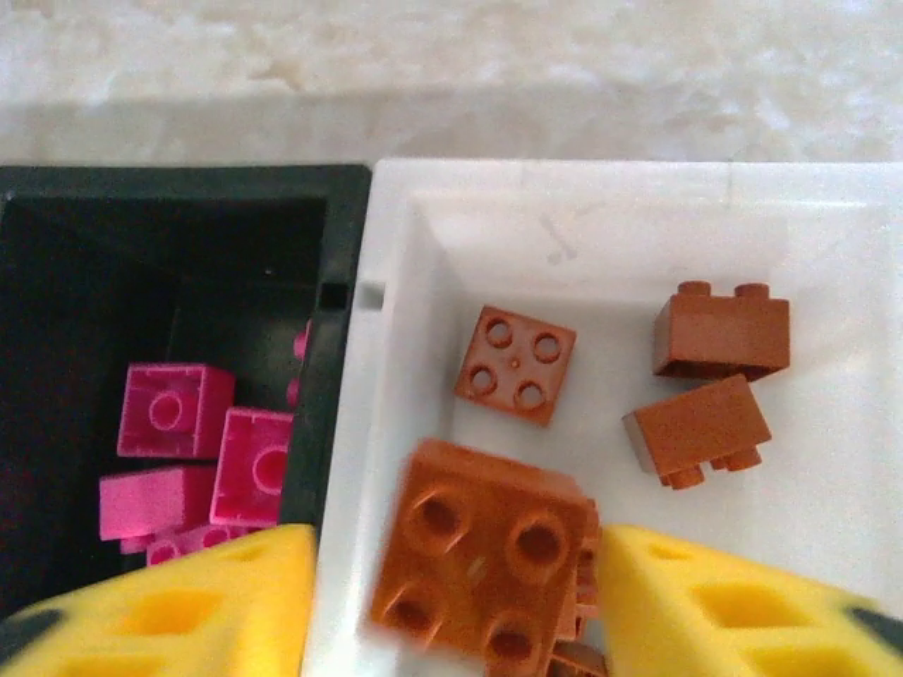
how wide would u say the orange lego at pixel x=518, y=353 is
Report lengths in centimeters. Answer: Around 3 centimeters
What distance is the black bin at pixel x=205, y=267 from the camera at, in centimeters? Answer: Around 21 centimeters
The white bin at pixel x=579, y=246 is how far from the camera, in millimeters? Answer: Around 146 millimeters
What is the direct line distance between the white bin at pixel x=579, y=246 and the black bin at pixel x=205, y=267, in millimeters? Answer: Around 139 millimeters
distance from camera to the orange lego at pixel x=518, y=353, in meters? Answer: Around 0.18 meters
